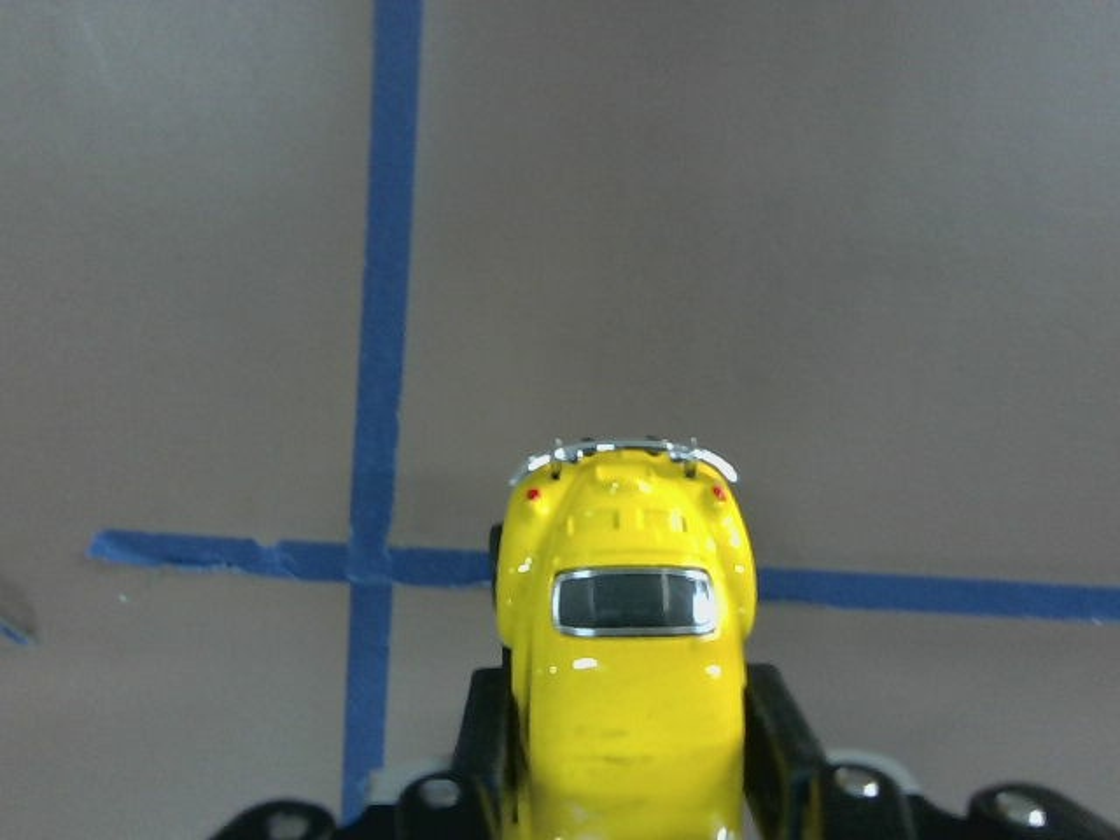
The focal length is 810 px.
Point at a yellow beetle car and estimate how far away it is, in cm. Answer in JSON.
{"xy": [623, 560], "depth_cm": 13.5}
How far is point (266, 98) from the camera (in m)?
0.18
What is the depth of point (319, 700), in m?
0.20
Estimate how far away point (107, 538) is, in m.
0.19
